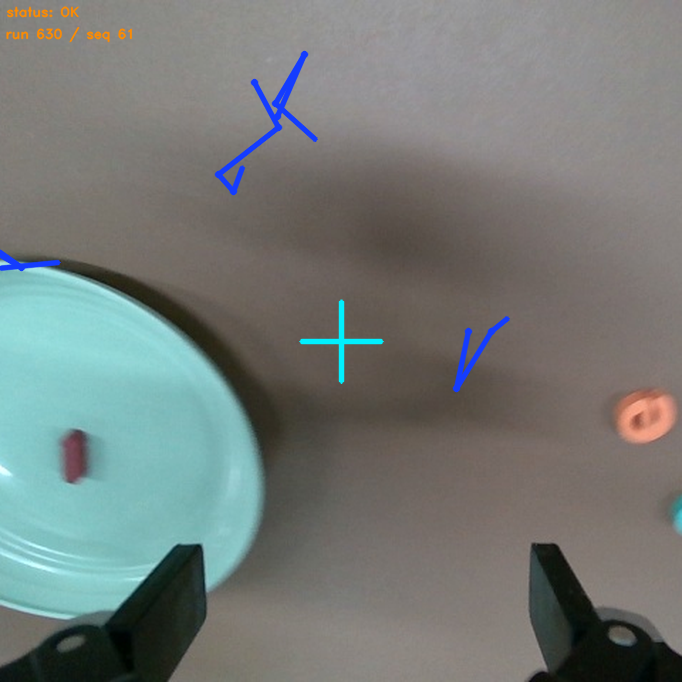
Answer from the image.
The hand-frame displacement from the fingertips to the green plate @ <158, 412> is 108 mm to the left, 22 mm up and 102 mm forward.
